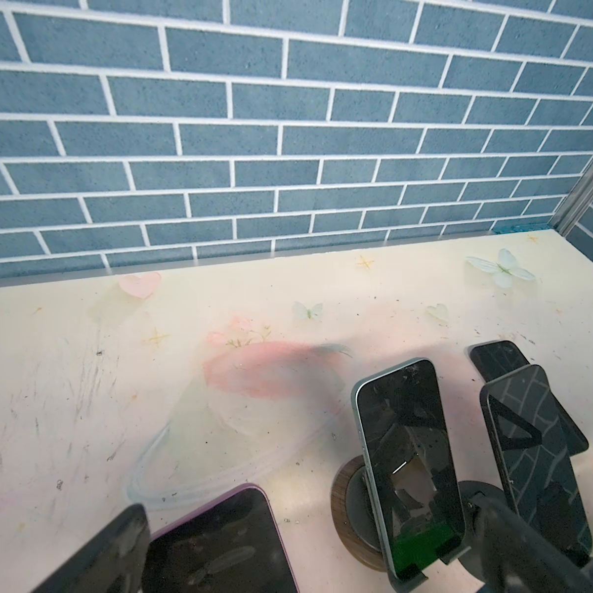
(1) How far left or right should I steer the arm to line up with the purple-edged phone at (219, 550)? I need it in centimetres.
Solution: Left 4.7 cm
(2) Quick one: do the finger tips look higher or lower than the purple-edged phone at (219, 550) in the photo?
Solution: Higher
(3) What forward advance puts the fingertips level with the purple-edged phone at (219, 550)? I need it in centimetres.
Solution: Approximately 4.8 cm
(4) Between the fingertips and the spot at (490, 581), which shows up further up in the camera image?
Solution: The fingertips
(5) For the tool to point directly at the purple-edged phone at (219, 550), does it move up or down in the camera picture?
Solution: Down
